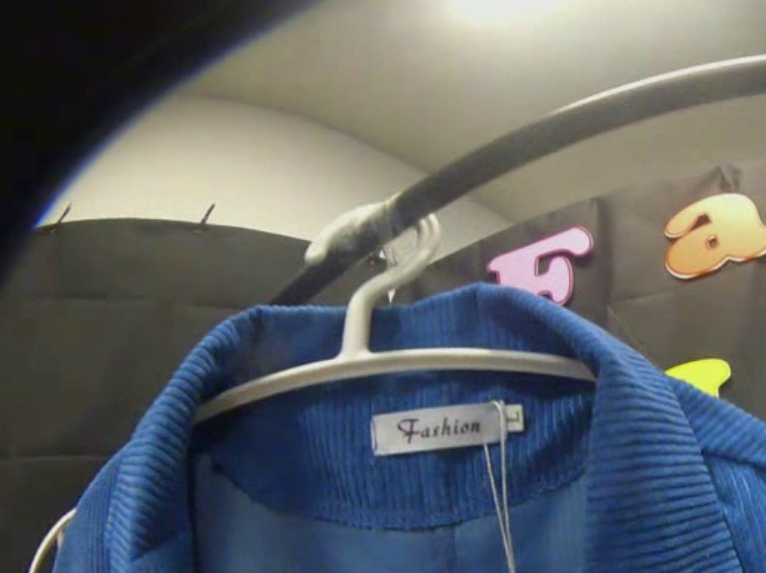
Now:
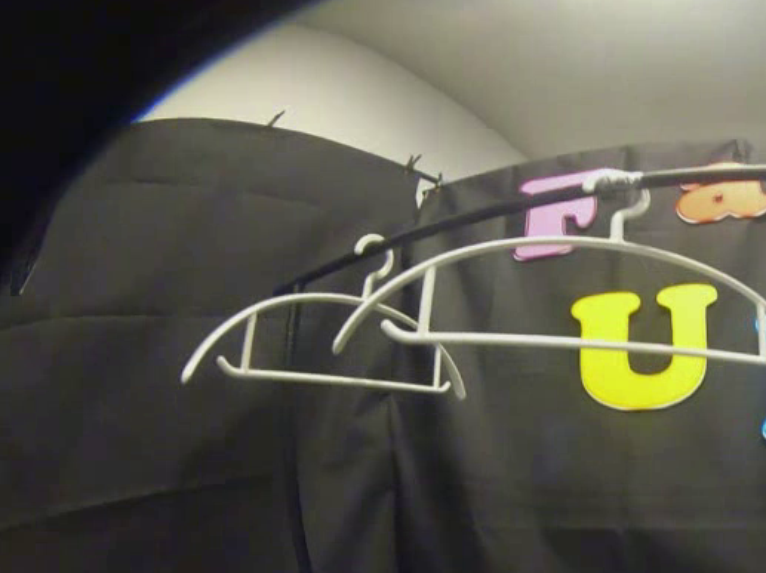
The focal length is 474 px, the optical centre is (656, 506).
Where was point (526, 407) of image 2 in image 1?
hidden
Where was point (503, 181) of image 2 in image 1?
[471, 260]
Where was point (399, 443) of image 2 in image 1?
out of view
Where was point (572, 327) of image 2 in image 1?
hidden
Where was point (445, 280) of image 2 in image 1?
hidden
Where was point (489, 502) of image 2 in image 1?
out of view
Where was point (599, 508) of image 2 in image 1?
out of view
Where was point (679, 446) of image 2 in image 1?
out of view
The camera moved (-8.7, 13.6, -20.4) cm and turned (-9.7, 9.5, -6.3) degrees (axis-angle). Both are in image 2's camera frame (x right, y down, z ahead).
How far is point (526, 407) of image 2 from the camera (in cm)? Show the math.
In image 1: hidden, so can't triangulate
Estimated depth ≈ 93.5 cm
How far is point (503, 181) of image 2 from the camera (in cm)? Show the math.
In image 1: (471, 260)
Lens distortion: too large to triangulate
Estimated depth ≈ 95.1 cm
